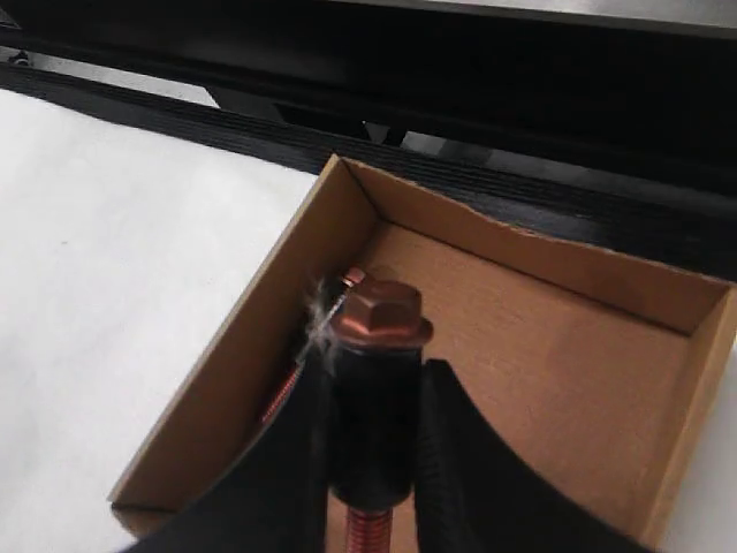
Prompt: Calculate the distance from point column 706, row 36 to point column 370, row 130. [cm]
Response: Close to 17.0 cm.

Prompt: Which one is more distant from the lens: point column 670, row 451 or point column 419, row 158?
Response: Point column 419, row 158 is the farther one.

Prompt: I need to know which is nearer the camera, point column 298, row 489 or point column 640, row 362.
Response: It's point column 298, row 489.

